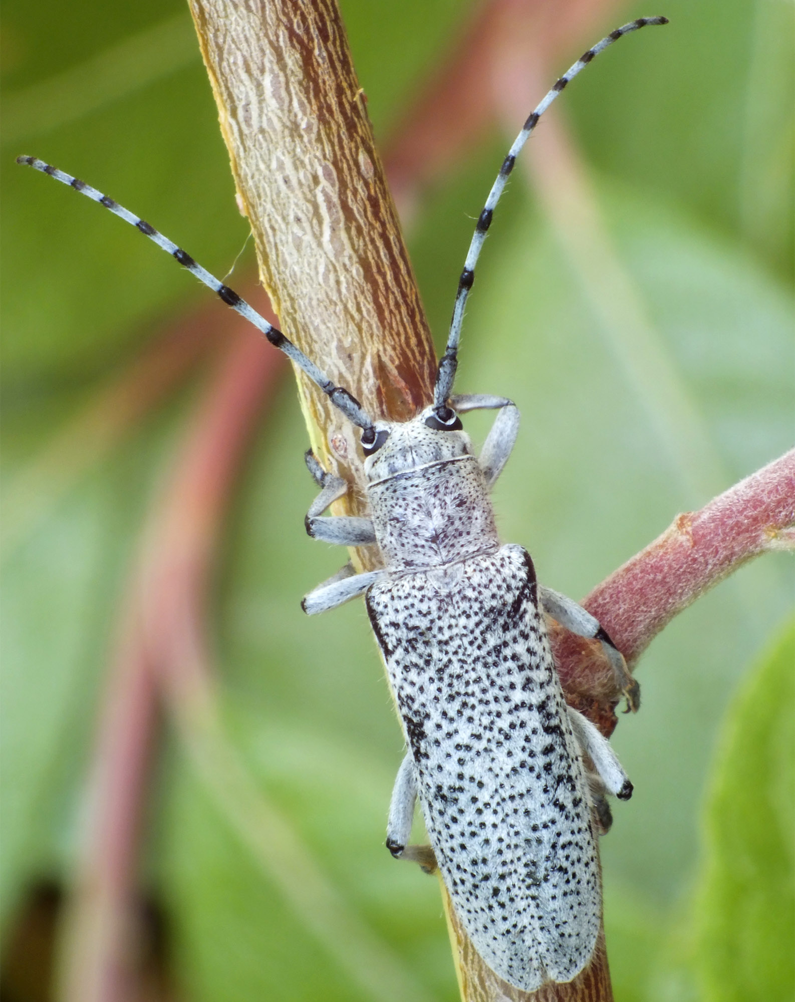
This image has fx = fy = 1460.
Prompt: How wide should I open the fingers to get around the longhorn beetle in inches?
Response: 0.2 in

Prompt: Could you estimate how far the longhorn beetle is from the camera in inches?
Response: 1.7 in

